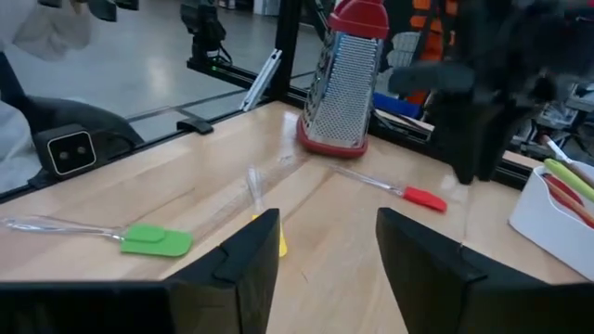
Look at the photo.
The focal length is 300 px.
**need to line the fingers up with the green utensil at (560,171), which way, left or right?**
With the gripper as reference, the green utensil at (560,171) sits to the right.

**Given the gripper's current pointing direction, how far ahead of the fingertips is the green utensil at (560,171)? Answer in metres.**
The remaining forward travel before the fingers are even with the green utensil at (560,171) is 0.269 metres.

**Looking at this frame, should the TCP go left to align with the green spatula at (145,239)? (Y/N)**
Y

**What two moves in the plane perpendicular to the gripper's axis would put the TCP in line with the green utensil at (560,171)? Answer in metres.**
Aligning the claw with the green utensil at (560,171) in the gripper's own frame takes 0.330 metres right and 0.084 metres down.

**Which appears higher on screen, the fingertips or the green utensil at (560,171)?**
The green utensil at (560,171) is higher in the photo.

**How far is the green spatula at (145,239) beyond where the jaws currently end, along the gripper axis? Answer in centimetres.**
The approach depth from the fingertips to the green spatula at (145,239) is about 14.4 centimetres.

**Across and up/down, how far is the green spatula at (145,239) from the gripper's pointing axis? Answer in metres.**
The sideways and vertical offset from the gripper's axis to the green spatula at (145,239) is 0.154 metres left and 0.105 metres down.

